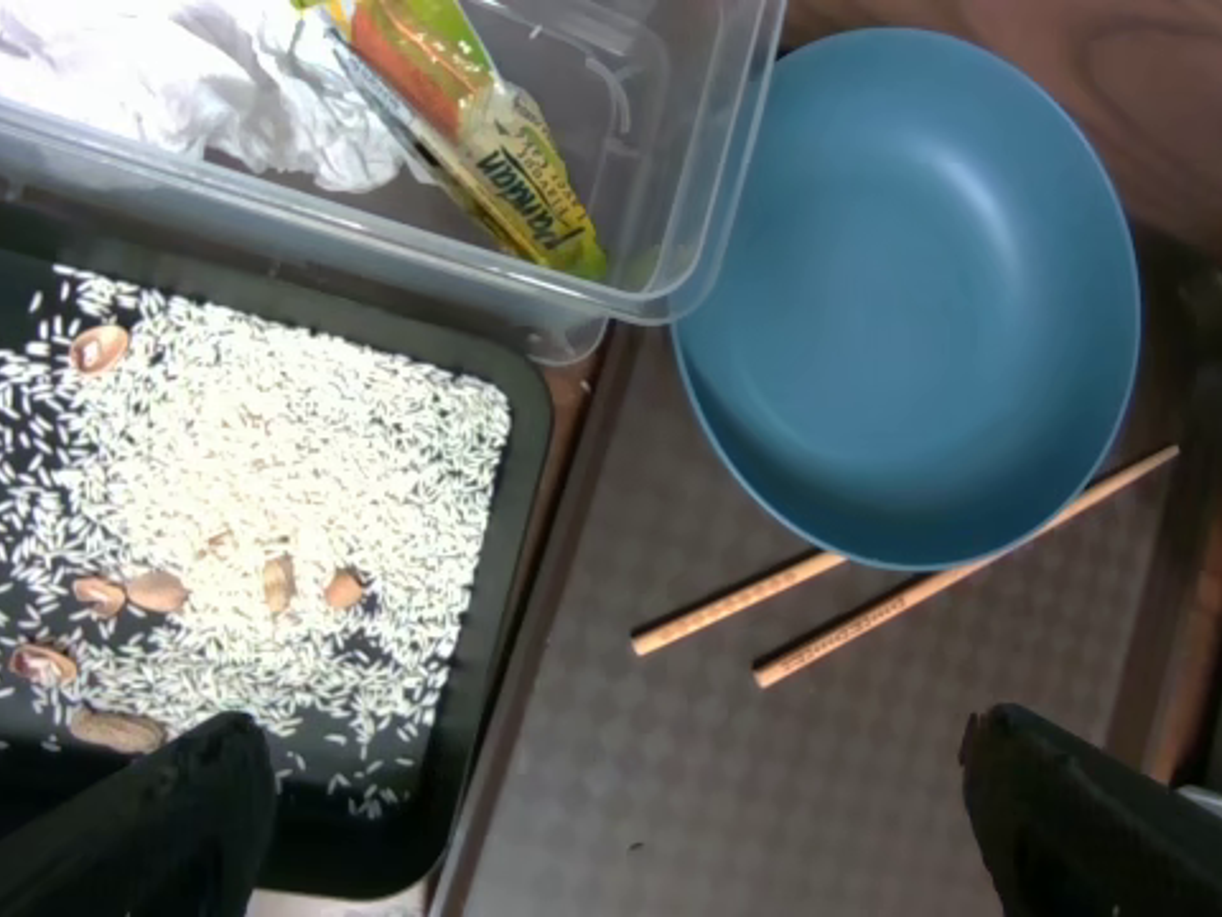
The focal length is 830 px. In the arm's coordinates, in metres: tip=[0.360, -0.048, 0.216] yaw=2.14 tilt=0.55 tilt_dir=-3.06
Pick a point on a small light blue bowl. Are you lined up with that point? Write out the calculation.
Small light blue bowl: at (907, 340)
Spot straight below the gripper: (441, 565)
Offset right in the image ≈ 0.195 m
Offset up in the image ≈ 0.095 m
Image right, in the arm's axes = (cos(yaw), sin(yaw)) = (cos(2.14), sin(2.14)) = (-0.539, 0.842)
Image up, in the arm's axes = (-sin(yaw), cos(yaw)) = (-0.842, -0.539)
Move = offset right × image right + offset up × image up = 0.195 × (-0.539, 0.842) + 0.095 × (-0.842, -0.539) = (-0.185, 0.113) m
New position = tip + move = (0.360, -0.048) + (-0.185, 0.113) = (0.175, 0.065) m
Distance to move = √((-0.185)² + 0.113²) = 0.217 m
Lined up (within 0.02 m)? 0.217 ≥ 0.02, so no
